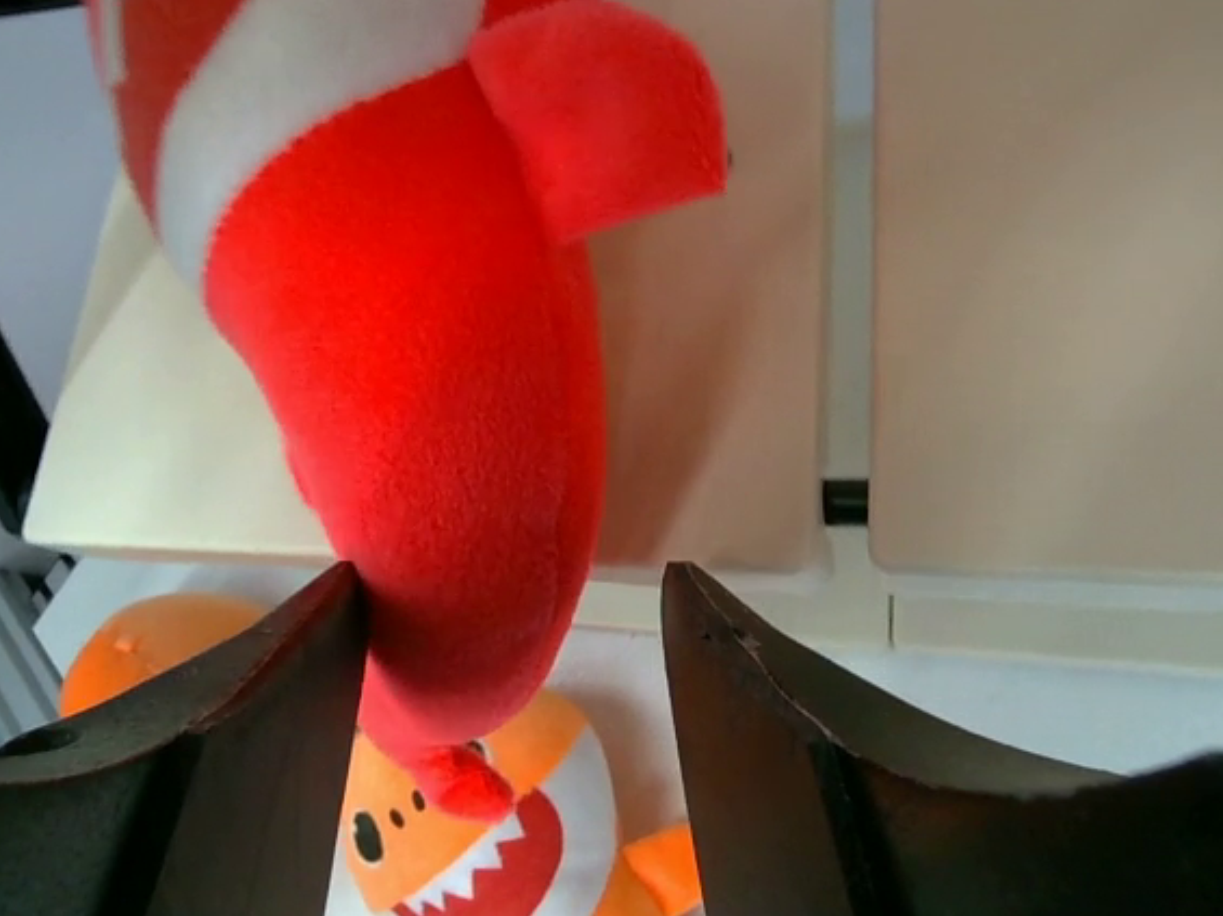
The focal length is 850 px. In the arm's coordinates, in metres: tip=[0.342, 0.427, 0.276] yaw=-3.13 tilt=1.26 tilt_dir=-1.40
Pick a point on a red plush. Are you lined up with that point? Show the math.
Red plush: at (379, 133)
Going straight down, the gripper lands at: (515, 579)
Error right in the picture ~ 0.004 m
Error up in the picture ~ 0.053 m
Picture right, in the arm's axes = (cos(yaw), sin(yaw)) = (cos(-3.13), sin(-3.13)) = (-1.000, -0.012)
Picture up, in the arm's axes = (-sin(yaw), cos(yaw)) = (0.012, -1.000)
Move = error right * picture right + error up * picture up = 0.004 * (-1.000, -0.012) + 0.053 * (0.012, -1.000) = (-0.003, -0.053) m
Target = tip + move = (0.342, 0.427) + (-0.003, -0.053) = (0.339, 0.374) m
Distance to move = sqrt((-0.003)**2 + (-0.053)**2) = 0.053 m
Lined up (within 0.02 m)? 0.053 >= 0.02, so no
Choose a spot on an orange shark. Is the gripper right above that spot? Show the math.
Orange shark: at (540, 891)
Going straight down, the gripper lands at: (515, 579)
Error right in the picture ~ -0.078 m (measured parallel to the ground, though from here the point appears right of the landing spot)
Error up in the picture ~ -0.074 m
Picture right, in the arm's axes = (cos(yaw), sin(yaw)) = (cos(-3.13), sin(-3.13)) = (-1.000, -0.012)
Picture up, in the arm's axes = (-sin(yaw), cos(yaw)) = (0.012, -1.000)
Move = error right * picture right + error up * picture up = -0.078 * (-1.000, -0.012) + (-0.074) * (0.012, -1.000) = (0.077, 0.075) m
Target = tip + move = (0.342, 0.427) + (0.077, 0.075) = (0.419, 0.502) m
Distance to move = sqrt(0.077**2 + 0.075**2) = 0.107 m
Lined up (within 0.02 m)? 0.107 >= 0.02, so no
